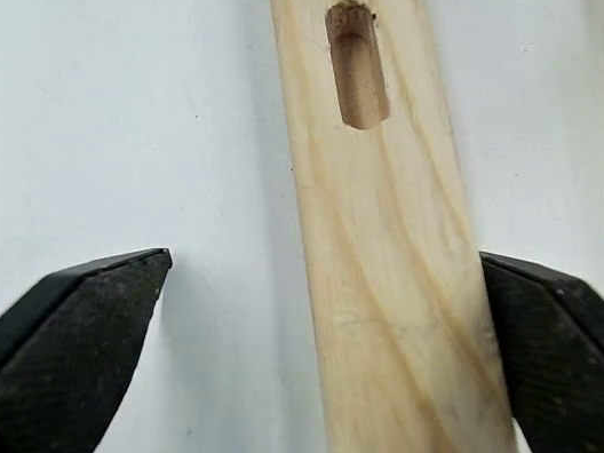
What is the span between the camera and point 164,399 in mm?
100

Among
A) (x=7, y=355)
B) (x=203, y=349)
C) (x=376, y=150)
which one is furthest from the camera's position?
(x=203, y=349)

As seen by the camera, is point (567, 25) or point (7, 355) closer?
point (7, 355)

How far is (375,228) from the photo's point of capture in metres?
0.076

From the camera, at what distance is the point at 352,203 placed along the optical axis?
0.078m

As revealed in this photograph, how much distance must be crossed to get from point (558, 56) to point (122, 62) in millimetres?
145

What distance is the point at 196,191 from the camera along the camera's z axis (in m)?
0.112

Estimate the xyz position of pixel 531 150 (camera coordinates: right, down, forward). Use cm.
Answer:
(7.3, -2.4, 10.8)

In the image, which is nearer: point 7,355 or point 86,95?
point 7,355

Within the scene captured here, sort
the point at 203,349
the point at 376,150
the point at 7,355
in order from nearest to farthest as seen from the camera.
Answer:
the point at 7,355
the point at 376,150
the point at 203,349

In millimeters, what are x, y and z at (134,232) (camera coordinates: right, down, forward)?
(-52, 2, 111)

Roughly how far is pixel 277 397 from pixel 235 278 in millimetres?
37

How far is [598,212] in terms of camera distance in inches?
4.06

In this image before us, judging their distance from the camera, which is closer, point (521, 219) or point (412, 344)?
point (412, 344)

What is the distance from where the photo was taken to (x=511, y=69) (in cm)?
11.4

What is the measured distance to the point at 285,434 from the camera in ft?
0.317

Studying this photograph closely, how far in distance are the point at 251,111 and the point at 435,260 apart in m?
0.078

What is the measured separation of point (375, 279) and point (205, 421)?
0.067 metres

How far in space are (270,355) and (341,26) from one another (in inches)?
3.61

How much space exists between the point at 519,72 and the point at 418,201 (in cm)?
7.5

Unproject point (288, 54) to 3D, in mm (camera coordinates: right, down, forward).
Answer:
(-3, -42, 87)

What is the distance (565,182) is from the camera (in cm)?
10.5

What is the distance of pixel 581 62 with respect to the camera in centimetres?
11.3
